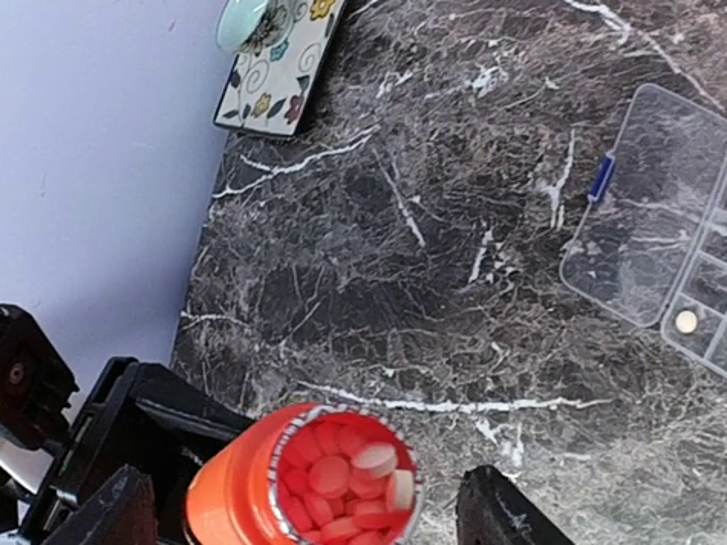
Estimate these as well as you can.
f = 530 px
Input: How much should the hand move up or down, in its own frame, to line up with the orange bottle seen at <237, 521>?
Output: Down by 1.1 in
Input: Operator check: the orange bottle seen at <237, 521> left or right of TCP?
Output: left
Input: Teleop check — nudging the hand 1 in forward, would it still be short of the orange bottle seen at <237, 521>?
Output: No
